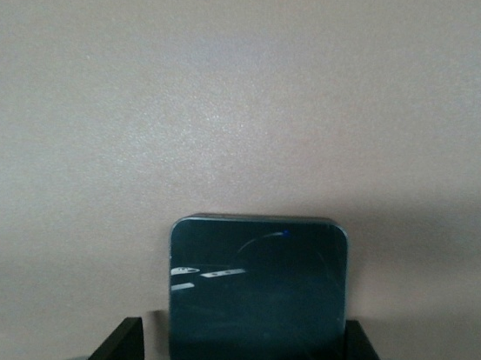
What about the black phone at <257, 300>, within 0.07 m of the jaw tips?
Yes.
